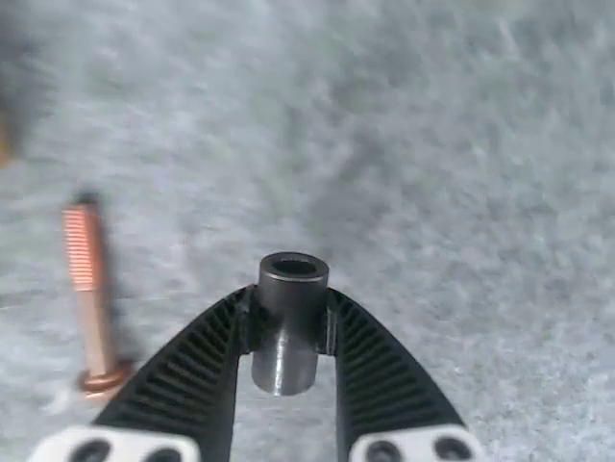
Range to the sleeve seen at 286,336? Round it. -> about 11 cm
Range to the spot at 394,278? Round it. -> about 15 cm
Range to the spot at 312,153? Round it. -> about 13 cm
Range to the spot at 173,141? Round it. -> about 14 cm
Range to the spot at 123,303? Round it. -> about 16 cm
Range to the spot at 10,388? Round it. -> about 17 cm
